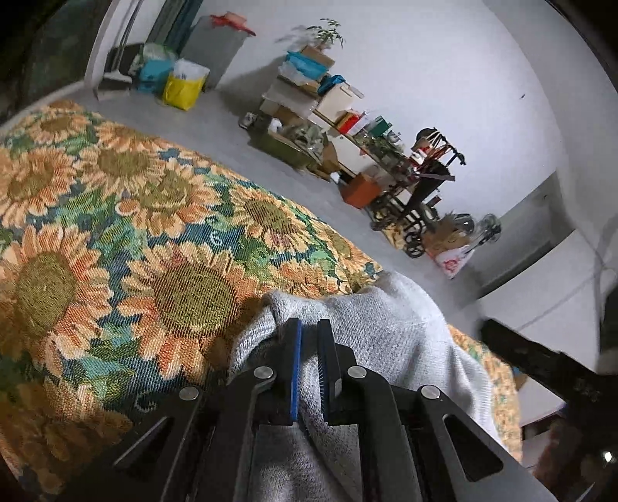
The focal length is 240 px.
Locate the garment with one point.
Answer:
(386,332)

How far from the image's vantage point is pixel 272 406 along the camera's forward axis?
73 millimetres

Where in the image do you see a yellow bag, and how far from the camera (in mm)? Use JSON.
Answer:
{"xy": [184, 89], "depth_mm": 1218}

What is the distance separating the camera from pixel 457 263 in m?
2.489

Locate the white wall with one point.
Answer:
[444,70]

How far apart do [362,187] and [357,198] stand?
0.125m

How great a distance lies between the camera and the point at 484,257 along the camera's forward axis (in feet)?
9.222

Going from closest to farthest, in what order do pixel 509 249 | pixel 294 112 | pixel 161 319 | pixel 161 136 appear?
pixel 161 319 → pixel 161 136 → pixel 294 112 → pixel 509 249

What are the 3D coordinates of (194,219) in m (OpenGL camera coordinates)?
(-0.086, 0.034, -0.167)

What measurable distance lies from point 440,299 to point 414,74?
7.340 ft

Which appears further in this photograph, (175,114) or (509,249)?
(509,249)

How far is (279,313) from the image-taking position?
0.136 metres

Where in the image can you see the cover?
[116, 216]

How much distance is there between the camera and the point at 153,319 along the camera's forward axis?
11.0cm

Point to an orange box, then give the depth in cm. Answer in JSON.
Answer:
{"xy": [361, 191], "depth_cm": 192.6}

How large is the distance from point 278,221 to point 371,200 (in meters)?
2.041

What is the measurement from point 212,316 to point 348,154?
2110mm

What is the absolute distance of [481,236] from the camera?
7.950 ft

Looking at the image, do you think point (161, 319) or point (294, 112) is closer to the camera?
point (161, 319)

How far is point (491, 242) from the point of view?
2.524 m

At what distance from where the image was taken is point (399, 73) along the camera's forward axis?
1.503 meters

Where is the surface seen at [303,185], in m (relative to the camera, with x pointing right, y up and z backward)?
(-0.027, 0.586, -1.739)

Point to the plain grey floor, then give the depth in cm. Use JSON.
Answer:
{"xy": [232, 128], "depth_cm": 162.8}
